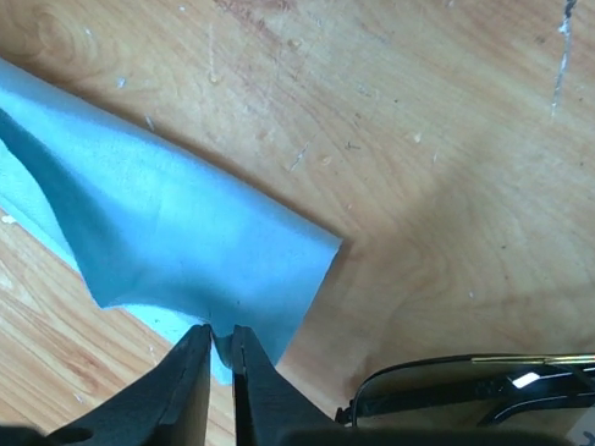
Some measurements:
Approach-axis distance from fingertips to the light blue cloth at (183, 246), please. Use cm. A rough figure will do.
approximately 3 cm

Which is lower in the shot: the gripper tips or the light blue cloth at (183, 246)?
the gripper tips

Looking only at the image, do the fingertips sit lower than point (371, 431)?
no

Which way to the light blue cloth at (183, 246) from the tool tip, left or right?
left

